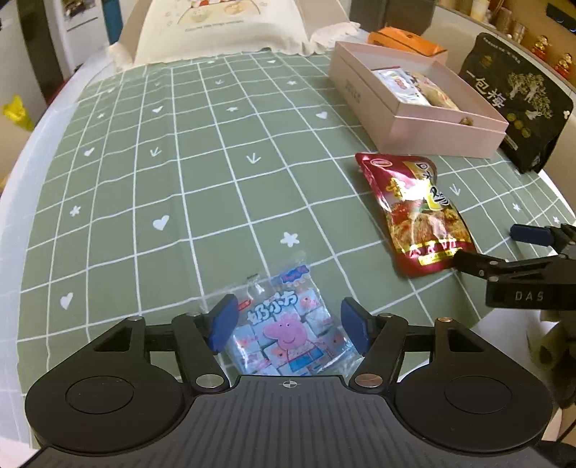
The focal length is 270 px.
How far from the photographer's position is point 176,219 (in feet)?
0.667

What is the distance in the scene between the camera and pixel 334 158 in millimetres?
252

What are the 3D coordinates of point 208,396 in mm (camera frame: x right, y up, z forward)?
(-19, -38, 54)

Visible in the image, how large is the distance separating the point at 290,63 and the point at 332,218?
0.333 meters

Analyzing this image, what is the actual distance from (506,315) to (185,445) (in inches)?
9.72

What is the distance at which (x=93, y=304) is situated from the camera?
15.8 centimetres

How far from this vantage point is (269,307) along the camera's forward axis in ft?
0.509

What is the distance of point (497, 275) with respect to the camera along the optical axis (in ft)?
0.460

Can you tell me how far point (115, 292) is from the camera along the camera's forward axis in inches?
6.51

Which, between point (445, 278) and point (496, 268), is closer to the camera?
point (496, 268)

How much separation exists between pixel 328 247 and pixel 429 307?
0.292 feet

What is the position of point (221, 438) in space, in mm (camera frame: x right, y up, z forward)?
(-13, -40, 42)

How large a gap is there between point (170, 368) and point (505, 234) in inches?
12.67

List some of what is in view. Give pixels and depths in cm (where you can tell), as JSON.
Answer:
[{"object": "pouch", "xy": [418, 212], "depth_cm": 20.6}, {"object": "pink box", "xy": [428, 133], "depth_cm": 24.4}, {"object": "clear Peppa Pig candy packet", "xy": [288, 333]}]

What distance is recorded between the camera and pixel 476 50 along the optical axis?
0.303m

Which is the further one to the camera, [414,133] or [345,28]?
[345,28]

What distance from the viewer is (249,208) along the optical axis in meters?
0.213

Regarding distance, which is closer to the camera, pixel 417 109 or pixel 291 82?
pixel 417 109
